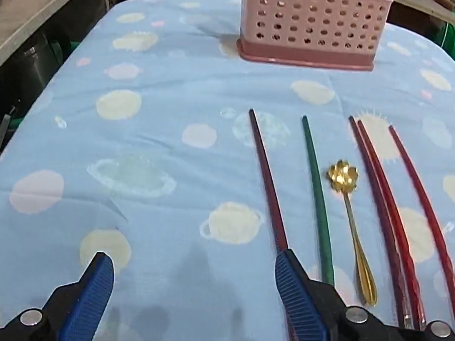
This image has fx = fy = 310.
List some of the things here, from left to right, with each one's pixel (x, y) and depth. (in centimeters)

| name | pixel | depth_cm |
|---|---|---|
| gold flower spoon | [343, 177] | 22.5 |
| red chopstick | [403, 304] | 16.0 |
| red chopstick | [417, 308] | 15.7 |

